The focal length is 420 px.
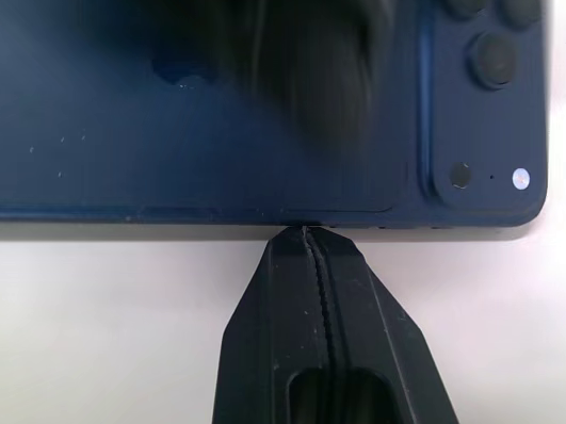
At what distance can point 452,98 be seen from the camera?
0.112 m

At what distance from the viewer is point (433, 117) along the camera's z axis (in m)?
0.109

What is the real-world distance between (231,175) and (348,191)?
28 millimetres

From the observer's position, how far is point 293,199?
93 mm

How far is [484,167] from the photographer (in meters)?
0.114

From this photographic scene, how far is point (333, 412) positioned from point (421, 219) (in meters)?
0.062

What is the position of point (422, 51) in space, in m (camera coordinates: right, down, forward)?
(0.036, -0.042, 0.110)

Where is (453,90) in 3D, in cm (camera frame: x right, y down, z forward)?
(4.5, -3.2, 11.2)

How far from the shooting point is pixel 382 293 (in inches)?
2.82

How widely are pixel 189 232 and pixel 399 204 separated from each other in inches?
2.03

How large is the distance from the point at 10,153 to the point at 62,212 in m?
0.015

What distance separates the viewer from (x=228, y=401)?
0.055 meters

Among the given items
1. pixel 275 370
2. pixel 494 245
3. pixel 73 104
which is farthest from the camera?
pixel 494 245

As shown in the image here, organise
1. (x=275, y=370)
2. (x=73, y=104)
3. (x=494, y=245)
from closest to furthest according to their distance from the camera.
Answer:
(x=275, y=370), (x=73, y=104), (x=494, y=245)

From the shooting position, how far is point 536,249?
0.136 metres

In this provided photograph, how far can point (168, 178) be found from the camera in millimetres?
87

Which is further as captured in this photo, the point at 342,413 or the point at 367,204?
the point at 367,204

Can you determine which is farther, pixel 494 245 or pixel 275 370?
pixel 494 245

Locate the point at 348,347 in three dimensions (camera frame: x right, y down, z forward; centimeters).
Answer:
(0.9, 1.9, 5.9)

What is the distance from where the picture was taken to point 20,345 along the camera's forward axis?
0.294 ft

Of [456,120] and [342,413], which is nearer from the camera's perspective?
[342,413]

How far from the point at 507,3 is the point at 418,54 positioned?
1.34 inches

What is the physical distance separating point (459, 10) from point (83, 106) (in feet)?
0.321
